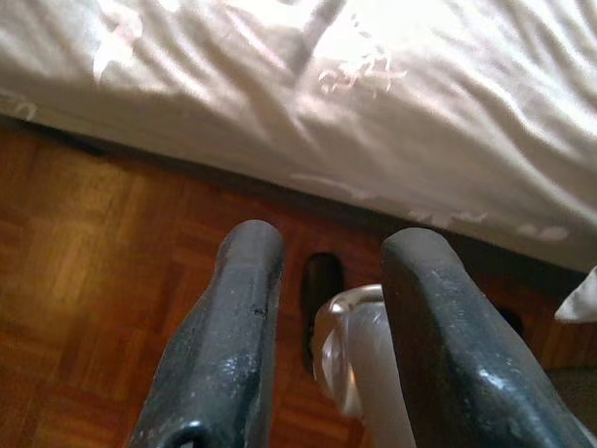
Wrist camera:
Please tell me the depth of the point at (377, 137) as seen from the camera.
That's 250 mm.
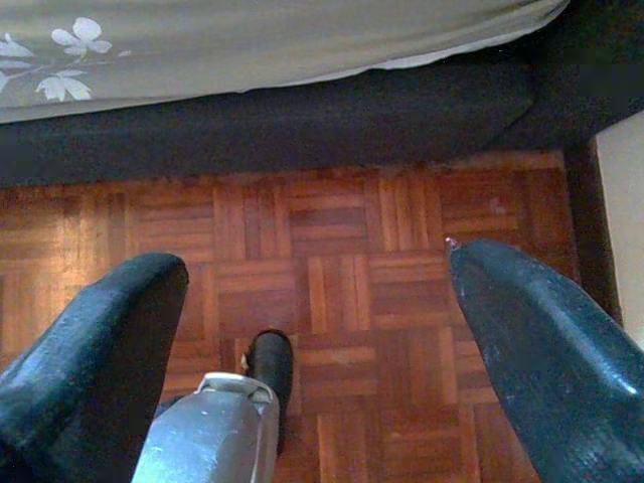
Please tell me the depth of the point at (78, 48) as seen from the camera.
That's 345 mm.
